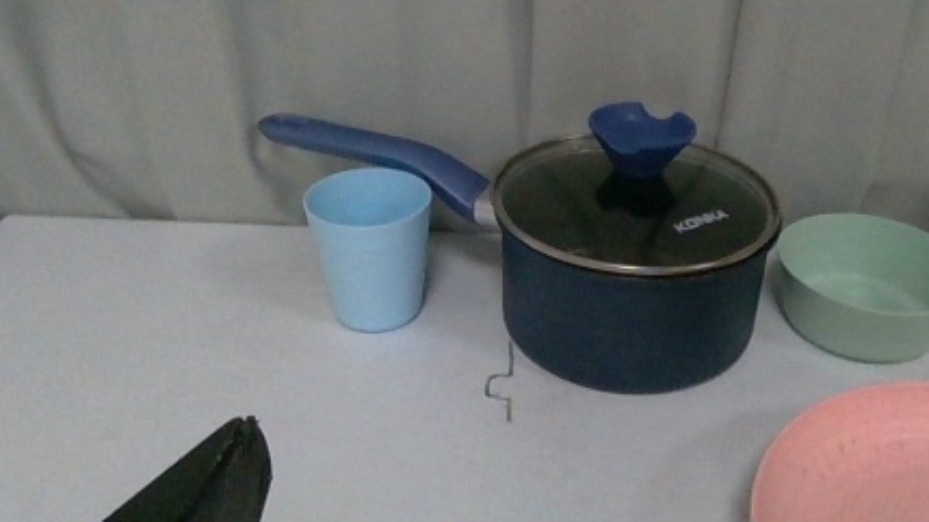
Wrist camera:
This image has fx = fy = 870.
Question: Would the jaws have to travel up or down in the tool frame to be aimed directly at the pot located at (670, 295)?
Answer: down

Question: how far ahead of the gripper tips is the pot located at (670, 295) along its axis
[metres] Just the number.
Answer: 0.307

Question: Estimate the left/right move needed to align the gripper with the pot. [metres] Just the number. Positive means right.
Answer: +0.069

